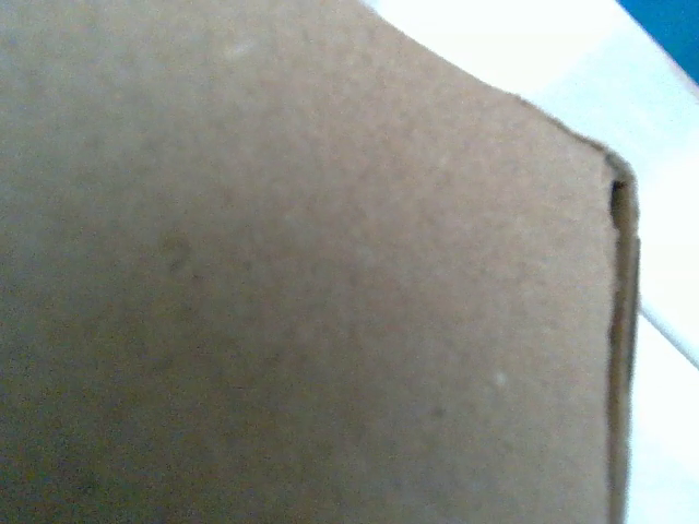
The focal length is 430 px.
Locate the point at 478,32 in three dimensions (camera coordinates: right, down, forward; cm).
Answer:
(10.3, -18.0, 33.3)

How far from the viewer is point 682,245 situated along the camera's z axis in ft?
1.158

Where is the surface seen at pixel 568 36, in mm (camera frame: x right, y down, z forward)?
(160, -163, 307)

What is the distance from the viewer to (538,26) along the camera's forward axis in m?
0.312

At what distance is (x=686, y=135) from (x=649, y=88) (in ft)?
0.147

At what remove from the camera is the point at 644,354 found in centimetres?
34.8

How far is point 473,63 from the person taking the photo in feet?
1.141

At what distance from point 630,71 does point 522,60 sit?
0.074 metres

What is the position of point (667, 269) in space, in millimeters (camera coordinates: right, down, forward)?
(279, 6, 370)

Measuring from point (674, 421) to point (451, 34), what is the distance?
348 mm

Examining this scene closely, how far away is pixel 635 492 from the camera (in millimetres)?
268

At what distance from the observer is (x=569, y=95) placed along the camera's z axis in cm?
32.8

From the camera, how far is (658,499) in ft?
0.905

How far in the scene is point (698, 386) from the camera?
366 mm

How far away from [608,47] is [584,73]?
21 mm

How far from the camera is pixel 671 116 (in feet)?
1.002
